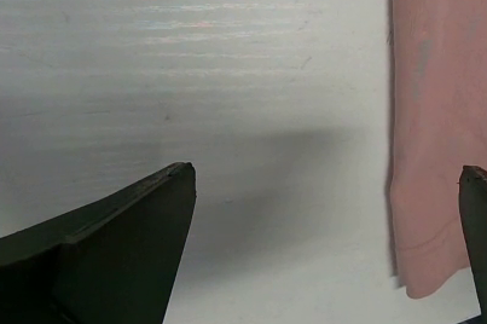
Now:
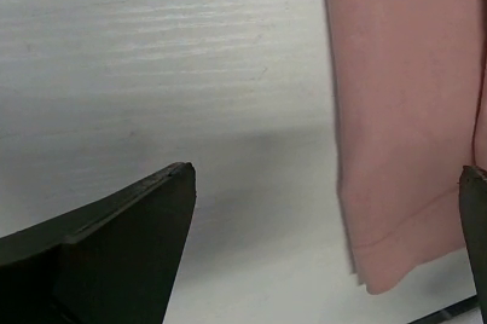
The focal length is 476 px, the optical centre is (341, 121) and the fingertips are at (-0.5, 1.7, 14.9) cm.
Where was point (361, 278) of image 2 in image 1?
[402, 281]
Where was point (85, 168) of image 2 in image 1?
[116, 152]
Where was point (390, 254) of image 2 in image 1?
[435, 257]
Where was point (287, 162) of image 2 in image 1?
[329, 157]
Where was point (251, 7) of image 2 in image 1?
out of view
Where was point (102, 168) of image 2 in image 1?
[134, 153]
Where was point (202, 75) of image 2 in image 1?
[244, 60]
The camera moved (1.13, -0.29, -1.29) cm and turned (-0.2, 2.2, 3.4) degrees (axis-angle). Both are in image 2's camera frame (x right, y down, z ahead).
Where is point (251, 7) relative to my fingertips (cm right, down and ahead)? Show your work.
Match in image 1: out of view, so can't triangulate
Estimated depth ≈ 19.2 cm
Right of the camera = (x - centre x) · depth / focal length = (251 - 341) · 19.2 / 476 = -3.6 cm
Down from the camera = (y - centre y) · depth / focal length = (7 - 121) · 19.2 / 476 = -4.6 cm
From the fingertips = (right, down, depth) - fingertips = (-3.6, -4.6, 19.2) - (-0.5, 1.7, 14.9) = (-3.1, -6.3, 4.3) cm
If I closed now, would that point be between the fingertips? no
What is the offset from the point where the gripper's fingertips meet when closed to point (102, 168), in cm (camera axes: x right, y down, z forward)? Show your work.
Match in image 1: (134, 153)
Lens distortion: small, but the point shifts too little to triangulate reliably
Estimated depth ≈ 18.6 cm
Right of the camera = (x - centre x) · depth / focal length = (102 - 341) · 18.6 / 476 = -9.3 cm
Down from the camera = (y - centre y) · depth / focal length = (168 - 121) · 18.6 / 476 = 1.8 cm
From the fingertips = (right, down, depth) - fingertips = (-9.3, 1.8, 18.6) - (-0.5, 1.7, 14.9) = (-8.8, 0.1, 3.7) cm
If I closed now, would that point be between the fingertips? no
